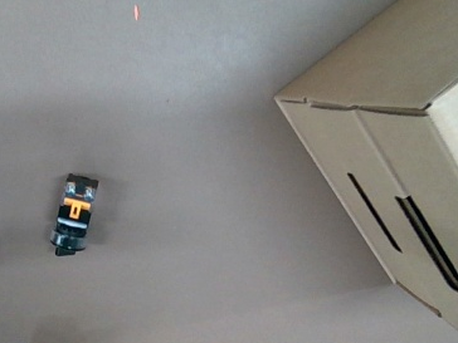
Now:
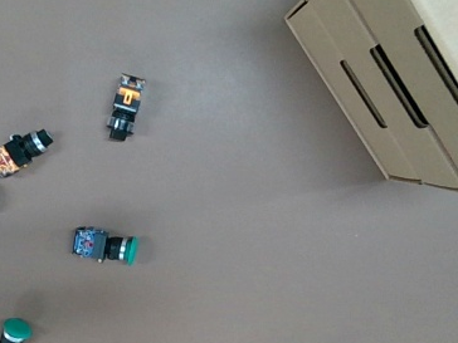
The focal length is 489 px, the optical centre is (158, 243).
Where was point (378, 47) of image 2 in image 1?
[408, 199]
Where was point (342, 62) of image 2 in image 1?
[351, 175]
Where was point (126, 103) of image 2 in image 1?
[73, 217]
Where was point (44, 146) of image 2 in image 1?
out of view
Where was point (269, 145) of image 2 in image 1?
[255, 249]
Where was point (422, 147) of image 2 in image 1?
[453, 302]
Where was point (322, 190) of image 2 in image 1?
[317, 298]
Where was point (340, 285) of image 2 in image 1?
out of view
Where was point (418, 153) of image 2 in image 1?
[444, 299]
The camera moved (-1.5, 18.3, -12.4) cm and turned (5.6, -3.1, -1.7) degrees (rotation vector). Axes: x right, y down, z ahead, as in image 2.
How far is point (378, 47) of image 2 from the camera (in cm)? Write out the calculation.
Same point in image 1: (408, 199)
Lens distortion: small
Corrected for the turn = (408, 199) rotated by (-5.6, 3.1, 1.7) degrees = (442, 254)
Disparity in y = 254 - 47 = 207 px
Pixels from centre = 254 - 243 = 11 px
Depth = (focal length * move down - pixels from centre * move ahead) / disparity = (489 * 18.3 - 11 * (-12.4)) / 207 = (8948.7 - (-136.4)) / 207 = 9085.1 / 207 = 43.9 cm
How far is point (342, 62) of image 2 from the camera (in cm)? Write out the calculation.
Same point in image 1: (351, 175)
Lens distortion: small
Corrected for the turn = (351, 175) rotated by (-5.6, 3.1, 1.7) degrees = (382, 228)
Disparity in y = 228 - 62 = 166 px
Pixels from centre = 228 - 243 = -15 px
Depth = (focal length * move down - pixels from centre * move ahead) / disparity = (489 * 18.3 - (-15) * (-12.4)) / 166 = (8948.7 - 186) / 166 = 8762.7 / 166 = 52.8 cm
